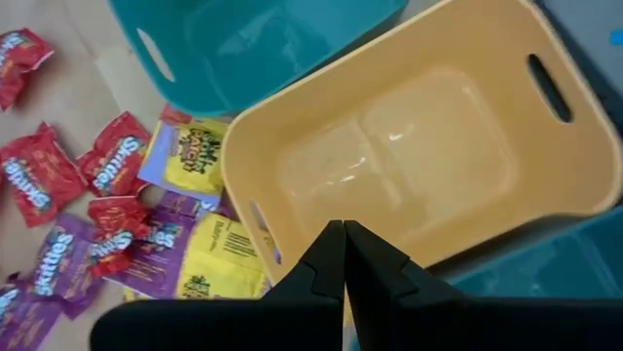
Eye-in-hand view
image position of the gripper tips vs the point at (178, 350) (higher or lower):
higher
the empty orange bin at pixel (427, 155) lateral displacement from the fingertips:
8 centimetres right
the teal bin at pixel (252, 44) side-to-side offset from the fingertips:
6 centimetres left
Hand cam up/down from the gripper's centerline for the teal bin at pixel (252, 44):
up
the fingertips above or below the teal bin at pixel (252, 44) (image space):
below
